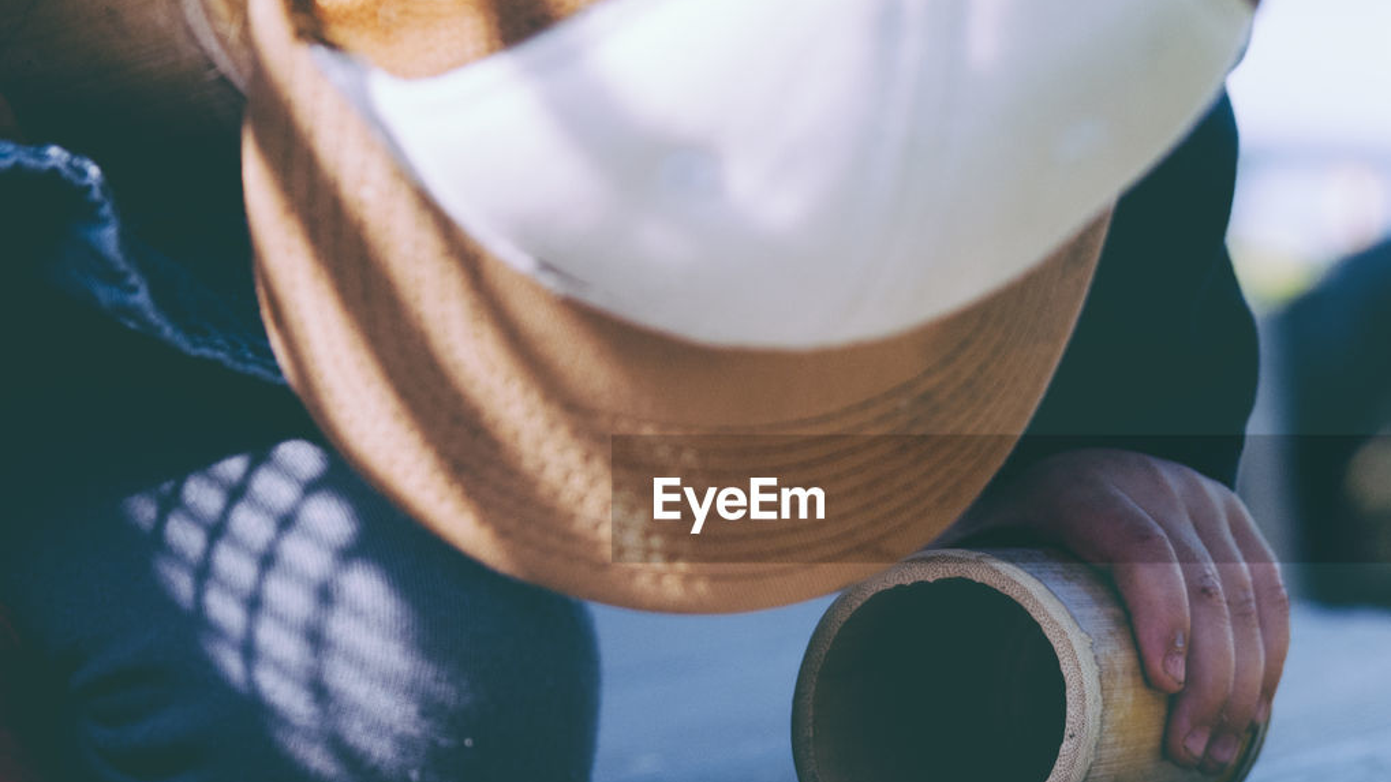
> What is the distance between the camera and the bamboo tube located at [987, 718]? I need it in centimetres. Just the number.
57.9
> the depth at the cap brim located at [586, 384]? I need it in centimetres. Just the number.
45.5
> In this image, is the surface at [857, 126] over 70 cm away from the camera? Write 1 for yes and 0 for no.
0
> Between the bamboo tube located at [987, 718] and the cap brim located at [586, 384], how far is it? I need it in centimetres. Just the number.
16.6
